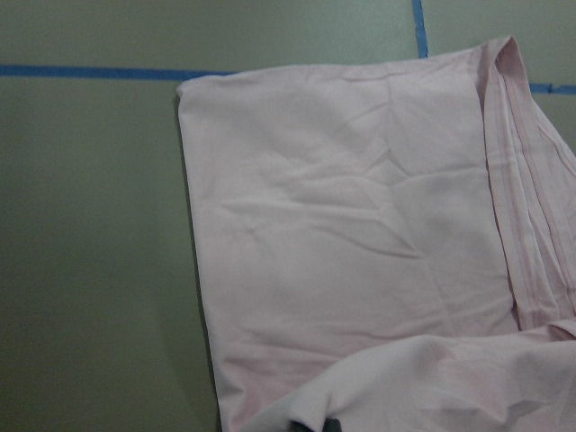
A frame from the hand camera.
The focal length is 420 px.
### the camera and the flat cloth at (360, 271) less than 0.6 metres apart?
yes

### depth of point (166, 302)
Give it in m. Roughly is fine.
0.32 metres

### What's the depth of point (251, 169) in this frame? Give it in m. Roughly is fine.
0.35 metres

